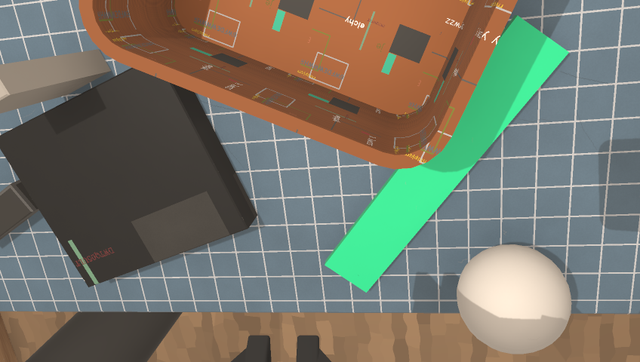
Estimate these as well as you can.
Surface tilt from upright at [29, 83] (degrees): 0°
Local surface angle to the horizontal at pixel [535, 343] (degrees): 24°
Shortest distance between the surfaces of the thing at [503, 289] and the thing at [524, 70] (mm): 31 millimeters
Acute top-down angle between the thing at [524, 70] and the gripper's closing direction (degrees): 57°
